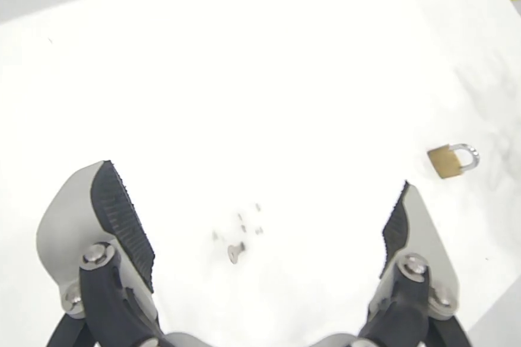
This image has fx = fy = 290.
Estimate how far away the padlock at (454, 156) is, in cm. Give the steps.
Real size ≈ 4.3 cm
Edges: (450, 144), (460, 175)
Apparent size = √((460 - 450)² + (175 - 144)²) = 33 px
Distance from the camera = focal length × real size / apparent size = 290 × 4.3 / 33 = 37.8 cm
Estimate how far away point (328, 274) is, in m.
0.328
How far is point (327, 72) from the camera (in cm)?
38.4
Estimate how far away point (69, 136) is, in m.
0.287
